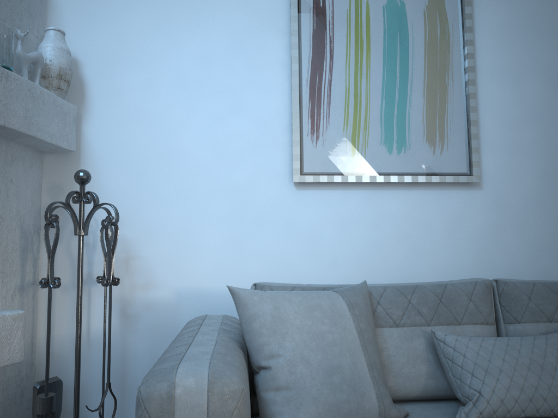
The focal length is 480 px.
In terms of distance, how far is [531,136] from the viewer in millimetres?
2565

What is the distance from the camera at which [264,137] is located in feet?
8.04

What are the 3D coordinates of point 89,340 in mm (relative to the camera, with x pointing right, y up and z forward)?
(-901, -624, 2292)

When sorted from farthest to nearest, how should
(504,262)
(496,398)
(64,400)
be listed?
(504,262) → (64,400) → (496,398)

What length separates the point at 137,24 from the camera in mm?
2454

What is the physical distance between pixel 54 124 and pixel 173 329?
1.09 meters

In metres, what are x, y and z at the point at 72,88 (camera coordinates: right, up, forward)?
(-1.03, 0.60, 2.40)

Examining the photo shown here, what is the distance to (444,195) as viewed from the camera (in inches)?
98.3

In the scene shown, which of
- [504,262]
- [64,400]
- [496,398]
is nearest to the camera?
[496,398]

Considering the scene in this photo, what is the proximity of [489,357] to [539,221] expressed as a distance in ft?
4.06

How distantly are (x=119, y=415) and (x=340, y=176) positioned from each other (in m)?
1.56

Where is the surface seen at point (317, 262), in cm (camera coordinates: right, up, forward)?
(19, -27, 241)

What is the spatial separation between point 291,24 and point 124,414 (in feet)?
6.83

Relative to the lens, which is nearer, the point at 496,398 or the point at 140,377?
the point at 496,398

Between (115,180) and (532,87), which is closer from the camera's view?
(115,180)

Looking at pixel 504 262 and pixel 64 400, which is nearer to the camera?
pixel 64 400

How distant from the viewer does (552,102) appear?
259 cm

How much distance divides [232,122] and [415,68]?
0.99m

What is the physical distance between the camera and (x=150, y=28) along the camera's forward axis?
2458 millimetres

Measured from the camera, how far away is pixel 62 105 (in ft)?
7.27

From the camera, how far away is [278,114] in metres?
2.47

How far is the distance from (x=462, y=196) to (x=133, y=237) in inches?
66.0

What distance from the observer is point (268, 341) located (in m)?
1.42
